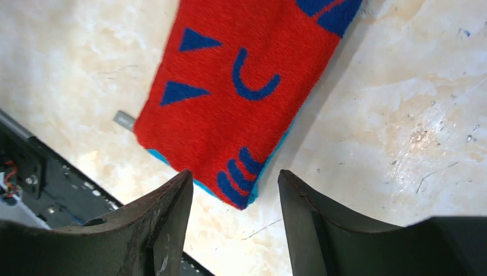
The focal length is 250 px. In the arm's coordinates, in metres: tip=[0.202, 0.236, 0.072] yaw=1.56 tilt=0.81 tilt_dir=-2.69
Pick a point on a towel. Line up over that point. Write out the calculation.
Towel: at (251, 47)
Where the gripper would land: (263, 157)
Gap right in the picture: about -0.009 m
Gap up in the picture: about 0.081 m
Picture right, in the arm's axes = (cos(yaw), sin(yaw)) = (cos(1.56), sin(1.56)) = (0.011, 1.000)
Picture up, in the arm's axes = (-sin(yaw), cos(yaw)) = (-1.000, 0.011)
Move = gap right * picture right + gap up * picture up = -0.009 * (0.011, 1.000) + 0.081 * (-1.000, 0.011) = (-0.081, -0.008) m
New position = tip + move = (0.202, 0.236) + (-0.081, -0.008) = (0.121, 0.228) m
Length of the move = sqrt((-0.081)^2 + (-0.008)^2) = 0.081 m
Lined up before the move (within 0.02 m)? 0.081 >= 0.02, so no
